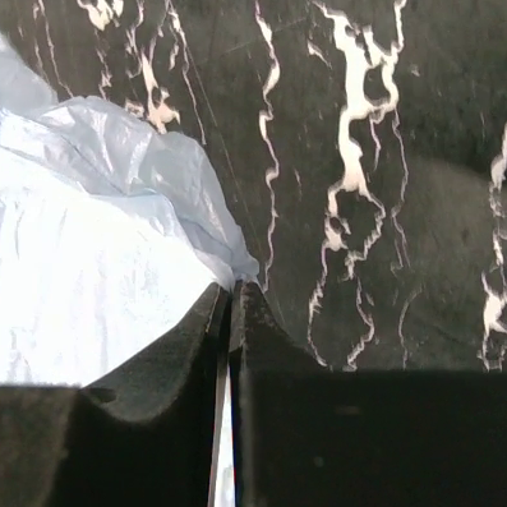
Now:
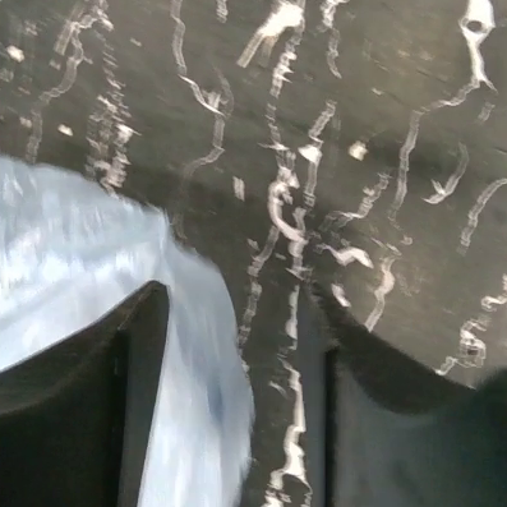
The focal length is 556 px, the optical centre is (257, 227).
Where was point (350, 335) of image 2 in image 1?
on the gripper
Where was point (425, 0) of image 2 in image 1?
out of view
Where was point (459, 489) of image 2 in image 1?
on the gripper
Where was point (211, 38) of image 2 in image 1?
out of view
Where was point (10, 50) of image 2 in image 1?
out of view
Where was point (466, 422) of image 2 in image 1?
on the gripper
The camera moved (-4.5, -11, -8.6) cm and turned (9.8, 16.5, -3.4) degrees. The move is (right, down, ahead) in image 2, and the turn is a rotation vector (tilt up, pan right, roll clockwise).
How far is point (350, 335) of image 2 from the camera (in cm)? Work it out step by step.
Same point in image 1: it moves with the camera, so can't triangulate
Depth ≈ 10.8 cm
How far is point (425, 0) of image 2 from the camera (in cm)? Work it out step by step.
Same point in image 1: out of view, so can't triangulate
Depth ≈ 21.5 cm
